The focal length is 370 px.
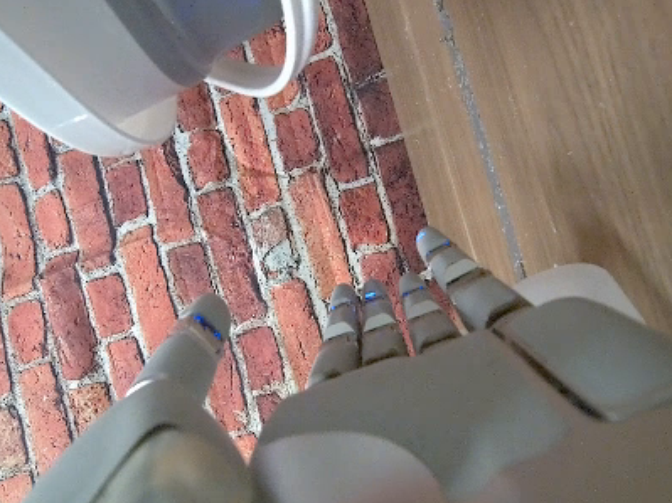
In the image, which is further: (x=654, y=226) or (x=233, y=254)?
(x=233, y=254)

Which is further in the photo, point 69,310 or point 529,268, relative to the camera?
point 69,310

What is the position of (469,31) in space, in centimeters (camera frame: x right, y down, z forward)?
(9.0, -13.8, 26.4)

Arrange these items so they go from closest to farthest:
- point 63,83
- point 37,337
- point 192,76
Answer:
point 63,83 < point 192,76 < point 37,337

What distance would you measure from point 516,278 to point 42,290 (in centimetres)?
65.9

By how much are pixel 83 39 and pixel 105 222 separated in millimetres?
549

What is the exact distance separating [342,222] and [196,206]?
22.6cm

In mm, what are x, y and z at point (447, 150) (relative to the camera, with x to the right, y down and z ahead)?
(109, -91, 377)

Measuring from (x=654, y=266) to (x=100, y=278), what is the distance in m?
0.644

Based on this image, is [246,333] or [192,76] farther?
[246,333]

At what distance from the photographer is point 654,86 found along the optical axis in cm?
13.6

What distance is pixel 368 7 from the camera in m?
0.565

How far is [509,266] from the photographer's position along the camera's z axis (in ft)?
0.995

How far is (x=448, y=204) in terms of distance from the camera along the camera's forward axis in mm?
419

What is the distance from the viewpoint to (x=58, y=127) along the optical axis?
12.1 cm

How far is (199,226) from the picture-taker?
565 millimetres

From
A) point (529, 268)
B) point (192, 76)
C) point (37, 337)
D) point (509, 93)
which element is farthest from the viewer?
point (37, 337)

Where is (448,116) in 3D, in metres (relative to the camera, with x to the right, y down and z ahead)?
(0.101, -0.112, 0.348)

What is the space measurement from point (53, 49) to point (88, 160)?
0.584 m

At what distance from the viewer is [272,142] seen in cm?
57.5

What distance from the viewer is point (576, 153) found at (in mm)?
187

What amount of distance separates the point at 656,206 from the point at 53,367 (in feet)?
2.332

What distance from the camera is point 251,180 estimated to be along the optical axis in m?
0.569
